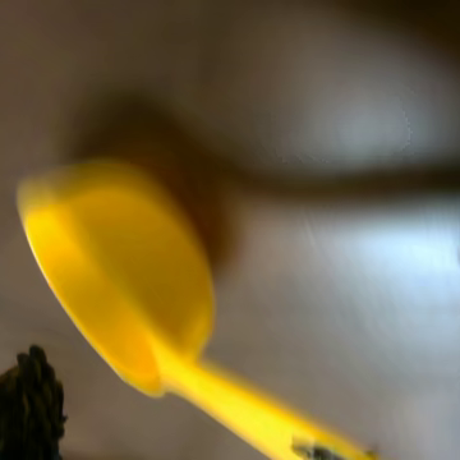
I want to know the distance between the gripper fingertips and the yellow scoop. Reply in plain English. My estimate: 59 millimeters.
